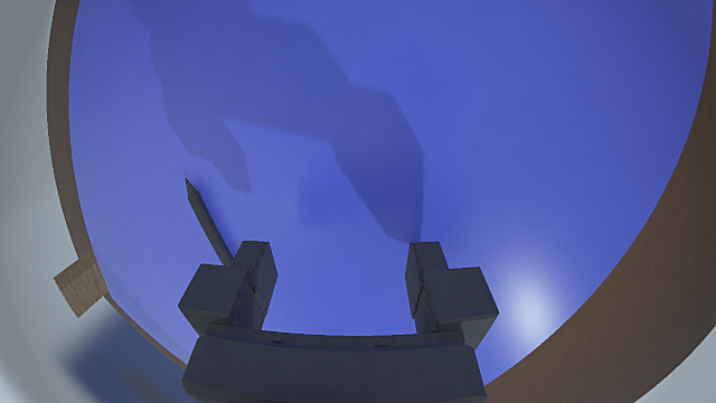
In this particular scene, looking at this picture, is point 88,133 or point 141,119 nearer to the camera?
point 141,119

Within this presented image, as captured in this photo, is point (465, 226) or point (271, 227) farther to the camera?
point (271, 227)

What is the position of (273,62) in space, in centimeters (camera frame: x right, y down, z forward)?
(-4.3, -7.1, 11.8)

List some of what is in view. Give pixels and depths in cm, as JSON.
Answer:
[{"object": "pen", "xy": [208, 225], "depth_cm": 16.4}]

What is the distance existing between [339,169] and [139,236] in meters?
0.245

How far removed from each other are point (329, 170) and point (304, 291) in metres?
0.091

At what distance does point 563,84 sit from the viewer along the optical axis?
0.292ft

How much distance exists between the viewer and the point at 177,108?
0.465ft

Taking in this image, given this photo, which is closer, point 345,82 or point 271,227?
point 345,82

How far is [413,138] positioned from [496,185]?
47mm

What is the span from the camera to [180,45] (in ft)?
0.404

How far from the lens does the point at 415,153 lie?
0.121 meters

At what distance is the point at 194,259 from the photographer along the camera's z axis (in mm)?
197

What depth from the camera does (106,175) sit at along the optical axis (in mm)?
196

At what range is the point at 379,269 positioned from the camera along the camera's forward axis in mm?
152

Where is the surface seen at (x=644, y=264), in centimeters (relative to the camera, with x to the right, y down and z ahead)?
(163.3, 36.0, 84.1)

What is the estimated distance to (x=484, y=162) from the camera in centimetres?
11.4

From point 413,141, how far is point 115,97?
0.822ft
